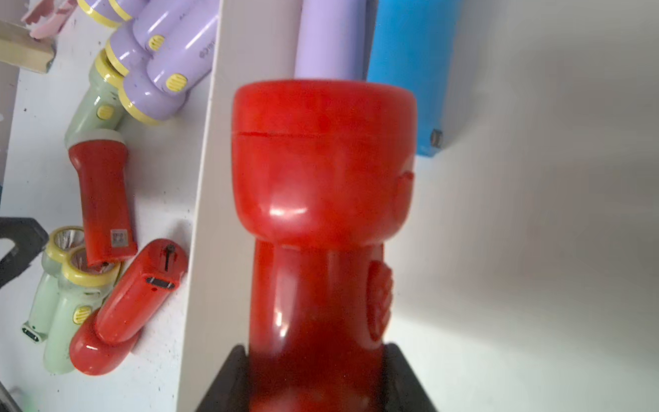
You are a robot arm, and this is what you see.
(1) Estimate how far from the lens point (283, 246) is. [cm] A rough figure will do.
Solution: 7
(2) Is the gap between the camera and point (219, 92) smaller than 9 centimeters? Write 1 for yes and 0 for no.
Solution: 0
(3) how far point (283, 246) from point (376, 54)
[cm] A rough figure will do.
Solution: 11
